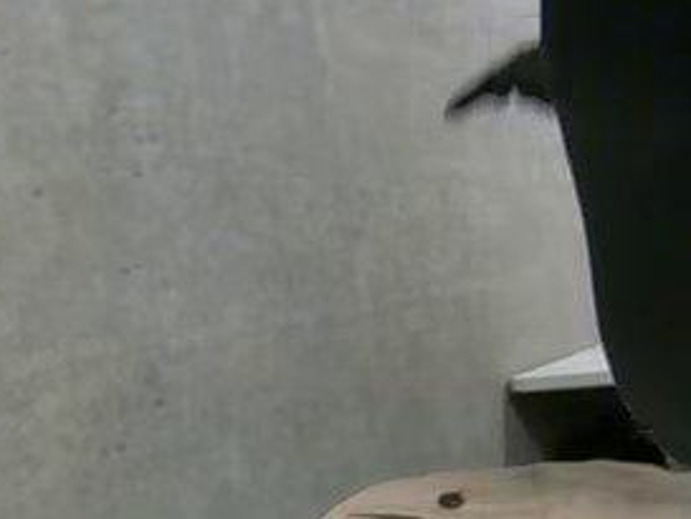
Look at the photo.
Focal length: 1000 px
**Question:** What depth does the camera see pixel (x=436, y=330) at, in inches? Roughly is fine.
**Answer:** about 63 inches

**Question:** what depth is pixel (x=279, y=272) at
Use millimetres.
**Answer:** about 1247 millimetres

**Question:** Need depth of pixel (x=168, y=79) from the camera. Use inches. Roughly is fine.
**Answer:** about 44 inches

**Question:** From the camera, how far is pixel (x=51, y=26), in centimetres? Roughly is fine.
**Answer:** about 96 centimetres

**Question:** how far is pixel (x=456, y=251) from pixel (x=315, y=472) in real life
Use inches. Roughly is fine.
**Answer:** about 23 inches

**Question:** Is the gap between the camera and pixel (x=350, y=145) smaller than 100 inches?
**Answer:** yes

